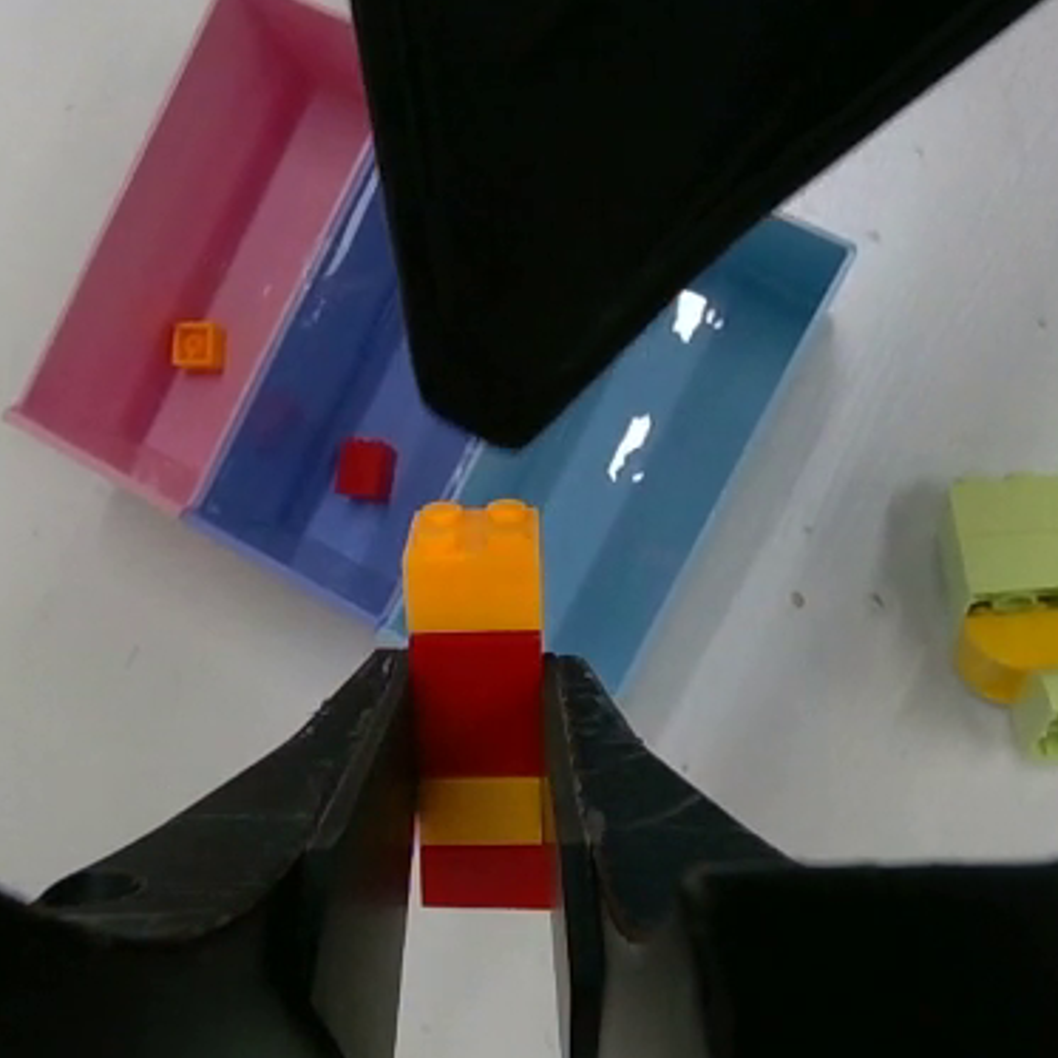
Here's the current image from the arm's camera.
Compared with the red lego at (x=475, y=682), the orange lego at (x=1005, y=650) is, in distance from the camera, farther.
Considering only the image's vertical axis, the way the red lego at (x=475, y=682) lies from the pink bin at (x=256, y=148) is down.
The pink bin at (x=256, y=148), when compared with the orange lego at (x=1005, y=650) in the photo, sits on the left.
direction to move the red lego at (x=475, y=682) to reach the orange lego at (x=1005, y=650), left or right: right
the red lego at (x=475, y=682) is the destination; in depth from the camera, the pink bin at (x=256, y=148) goes closer
